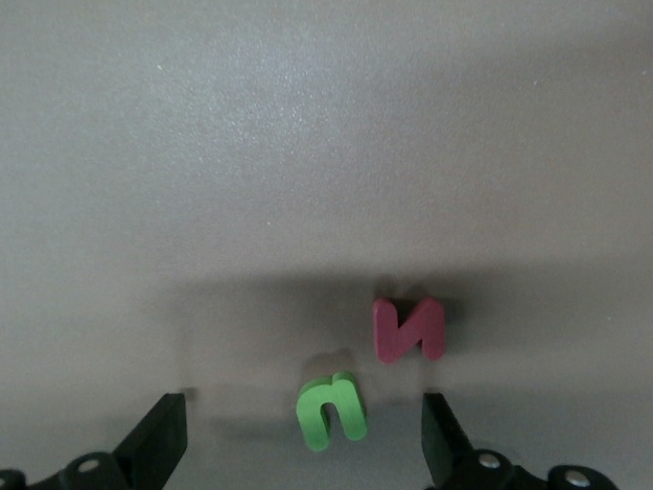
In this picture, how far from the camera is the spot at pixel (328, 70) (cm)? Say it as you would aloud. fourteen centimetres
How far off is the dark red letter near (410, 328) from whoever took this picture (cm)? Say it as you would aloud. fourteen centimetres
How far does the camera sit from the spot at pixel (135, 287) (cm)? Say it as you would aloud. fifteen centimetres
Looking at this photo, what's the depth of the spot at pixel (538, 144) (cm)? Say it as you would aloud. fourteen centimetres
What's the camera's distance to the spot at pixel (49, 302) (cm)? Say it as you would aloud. fifteen centimetres
